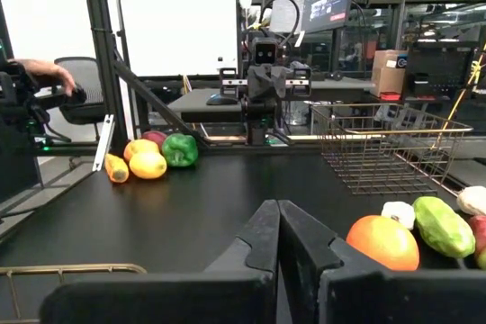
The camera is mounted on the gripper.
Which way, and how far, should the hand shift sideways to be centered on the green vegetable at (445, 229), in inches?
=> 8.7in to the right or so.
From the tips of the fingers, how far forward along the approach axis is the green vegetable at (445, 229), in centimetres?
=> 20.5cm in the pointing direction.
